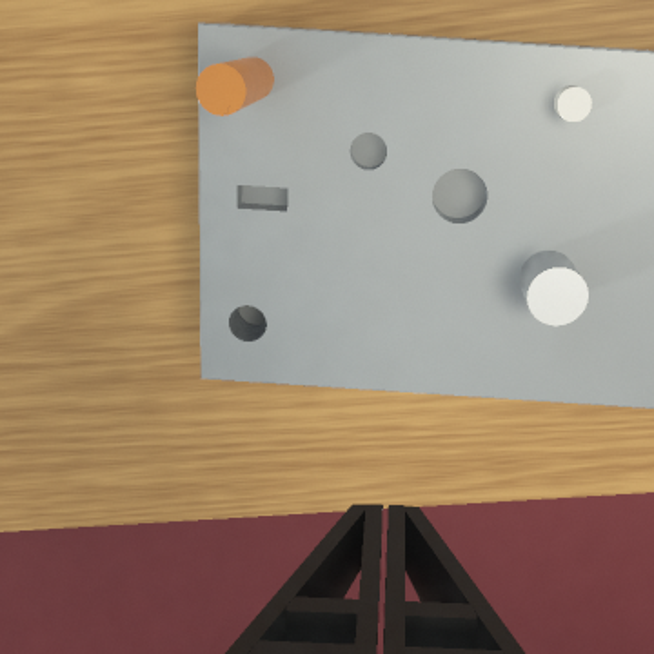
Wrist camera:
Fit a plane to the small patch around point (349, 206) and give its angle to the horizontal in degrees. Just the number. 0
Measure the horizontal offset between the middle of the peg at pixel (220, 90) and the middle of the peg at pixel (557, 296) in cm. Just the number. 10.4
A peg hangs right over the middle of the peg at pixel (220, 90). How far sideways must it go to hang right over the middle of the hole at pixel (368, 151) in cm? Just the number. 3.8
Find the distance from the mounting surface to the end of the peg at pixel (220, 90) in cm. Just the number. 4.5
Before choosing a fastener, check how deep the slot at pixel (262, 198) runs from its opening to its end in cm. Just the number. 0.9
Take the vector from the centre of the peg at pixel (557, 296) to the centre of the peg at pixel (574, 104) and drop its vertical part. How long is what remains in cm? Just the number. 5.1
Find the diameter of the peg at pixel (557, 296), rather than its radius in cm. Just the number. 1.7
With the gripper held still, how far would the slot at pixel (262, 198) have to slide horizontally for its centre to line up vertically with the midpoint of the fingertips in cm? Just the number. 4.3
